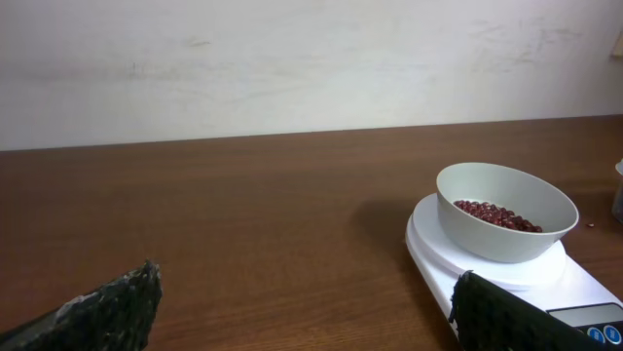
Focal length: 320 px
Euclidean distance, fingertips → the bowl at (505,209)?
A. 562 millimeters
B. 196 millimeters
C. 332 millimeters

C

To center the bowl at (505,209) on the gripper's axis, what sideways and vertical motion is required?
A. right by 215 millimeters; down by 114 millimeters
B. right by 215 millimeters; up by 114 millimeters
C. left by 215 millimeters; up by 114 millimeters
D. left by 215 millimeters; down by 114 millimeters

A

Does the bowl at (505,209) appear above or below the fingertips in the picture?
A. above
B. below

A

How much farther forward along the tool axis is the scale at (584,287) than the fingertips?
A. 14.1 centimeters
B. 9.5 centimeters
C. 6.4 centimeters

A

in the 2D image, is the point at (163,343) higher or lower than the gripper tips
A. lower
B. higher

A

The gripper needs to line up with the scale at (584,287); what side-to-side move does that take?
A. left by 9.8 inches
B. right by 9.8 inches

B

